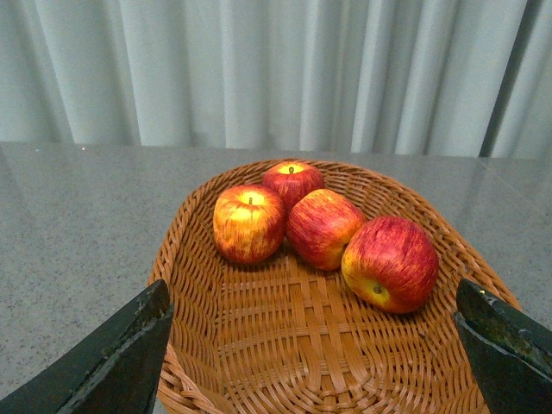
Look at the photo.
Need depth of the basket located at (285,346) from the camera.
247 mm.
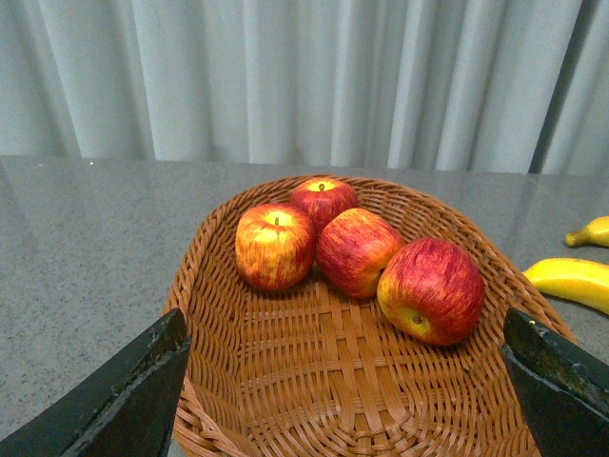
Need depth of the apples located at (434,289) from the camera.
235 mm.
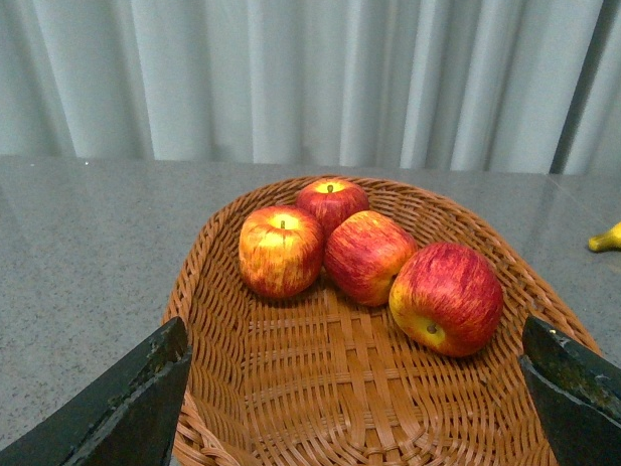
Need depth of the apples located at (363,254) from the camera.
288 mm.
